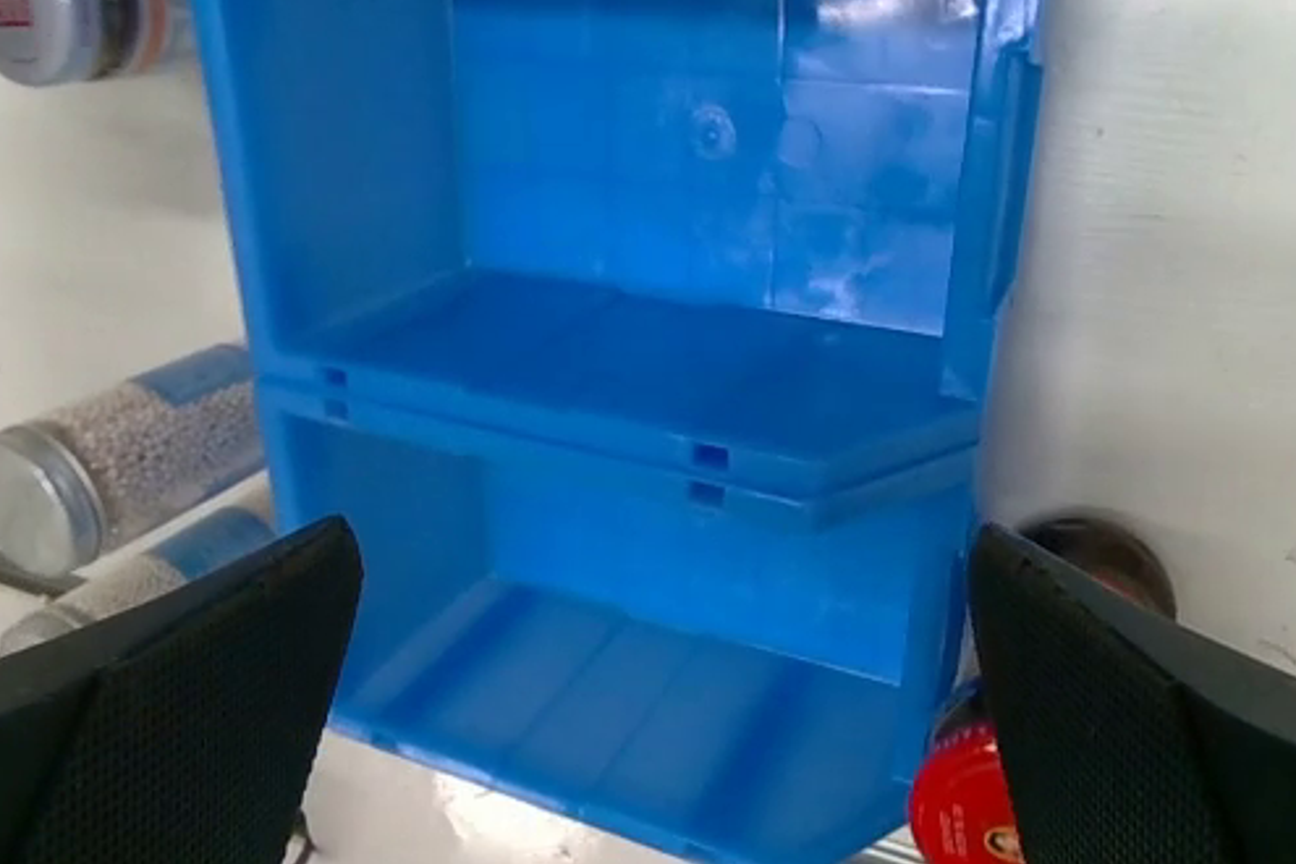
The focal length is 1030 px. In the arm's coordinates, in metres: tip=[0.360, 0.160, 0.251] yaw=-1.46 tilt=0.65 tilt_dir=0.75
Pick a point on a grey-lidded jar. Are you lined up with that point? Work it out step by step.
Grey-lidded jar: at (66, 485)
Where the gripper would land if it went straight down: (940, 281)
Offset right in the image ≈ -0.289 m
Offset up in the image ≈ -0.087 m
Image right, in the arm's axes = (cos(yaw), sin(yaw)) = (cos(-1.46), sin(-1.46)) = (0.111, -0.994)
Image up, in the arm's axes = (-sin(yaw), cos(yaw)) = (0.994, 0.111)
Move = offset right × image right + offset up × image up = -0.289 × (0.111, -0.994) + (-0.087) × (0.994, 0.111) = (-0.119, 0.278) m
Goal = tip + move = (0.360, 0.160) + (-0.119, 0.278) = (0.241, 0.438) m
Distance to move = √((-0.119)² + 0.278²) = 0.302 m
Lined up (within 0.02 m)? 0.302 ≥ 0.02, so no
